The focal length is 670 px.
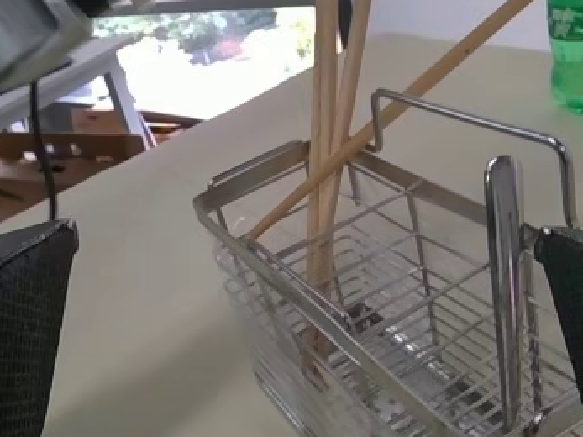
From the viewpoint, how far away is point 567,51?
600mm

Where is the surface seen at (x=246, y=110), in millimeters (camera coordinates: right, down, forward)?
(-57, -135, 825)

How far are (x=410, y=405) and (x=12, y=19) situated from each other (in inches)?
9.74

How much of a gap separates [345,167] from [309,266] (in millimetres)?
56

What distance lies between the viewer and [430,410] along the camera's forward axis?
0.196m

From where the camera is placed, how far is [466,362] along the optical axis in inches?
15.16

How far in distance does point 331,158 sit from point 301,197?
0.026 meters

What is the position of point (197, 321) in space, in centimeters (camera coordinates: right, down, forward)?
(-6.8, 7.5, 47.8)

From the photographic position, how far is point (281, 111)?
2.617 feet

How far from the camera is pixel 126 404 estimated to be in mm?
423

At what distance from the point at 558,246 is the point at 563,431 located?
11.1 cm

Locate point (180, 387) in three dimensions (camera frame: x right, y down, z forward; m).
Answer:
(-0.072, 0.110, 0.428)

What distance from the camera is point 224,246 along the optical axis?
13.37 inches

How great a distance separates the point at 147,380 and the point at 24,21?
0.246 metres

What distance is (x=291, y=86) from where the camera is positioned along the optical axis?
0.846 metres

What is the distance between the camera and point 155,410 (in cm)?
41.4

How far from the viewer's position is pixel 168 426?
1.318 ft
